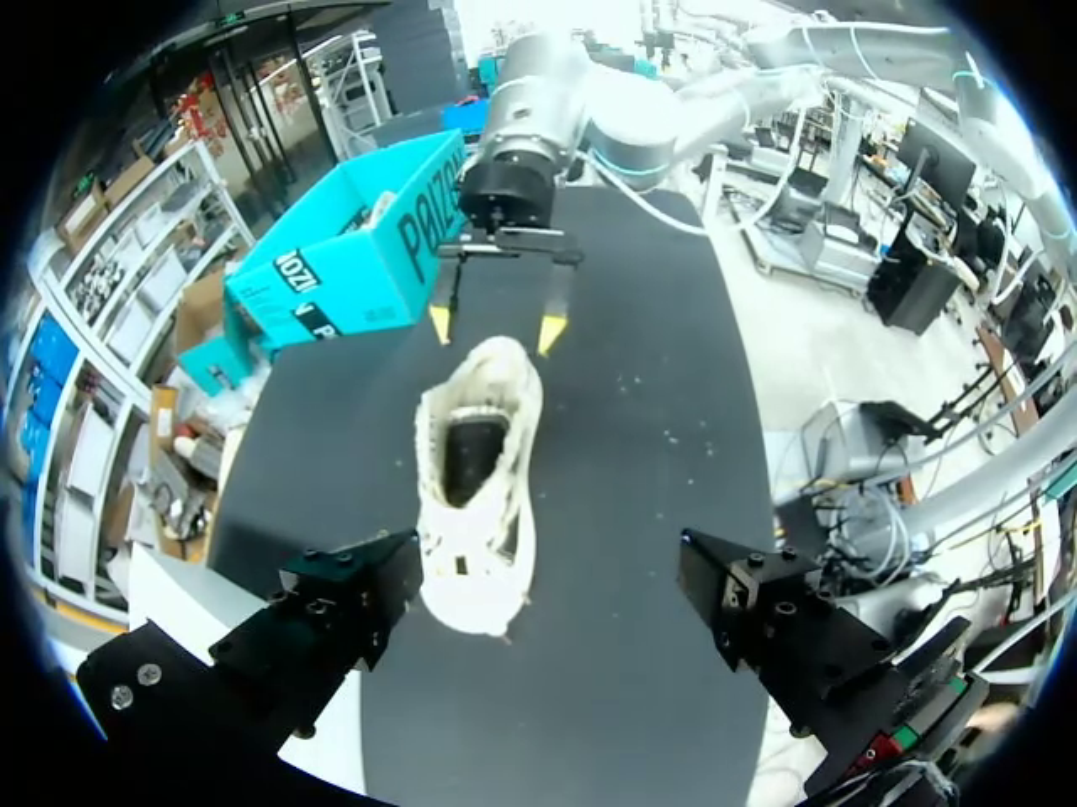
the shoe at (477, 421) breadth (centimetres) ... 7.9
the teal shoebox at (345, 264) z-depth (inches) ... 13.3
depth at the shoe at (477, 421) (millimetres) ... 272
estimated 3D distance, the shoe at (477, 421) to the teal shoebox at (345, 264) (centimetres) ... 26.0
